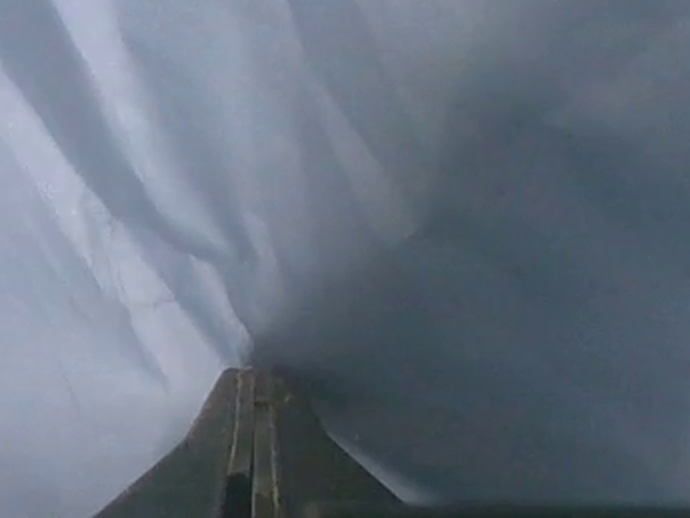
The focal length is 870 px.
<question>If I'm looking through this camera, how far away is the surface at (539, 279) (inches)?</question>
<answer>approximately 4.3 in</answer>
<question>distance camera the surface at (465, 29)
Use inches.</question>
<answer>approximately 3.9 in</answer>
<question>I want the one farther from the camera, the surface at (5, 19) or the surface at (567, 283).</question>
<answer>the surface at (5, 19)</answer>
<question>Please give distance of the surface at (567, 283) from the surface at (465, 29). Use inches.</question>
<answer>approximately 1.3 in</answer>
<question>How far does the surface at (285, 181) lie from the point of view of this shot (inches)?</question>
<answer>approximately 4.9 in</answer>
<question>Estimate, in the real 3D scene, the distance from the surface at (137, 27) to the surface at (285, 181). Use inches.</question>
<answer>approximately 1.3 in</answer>
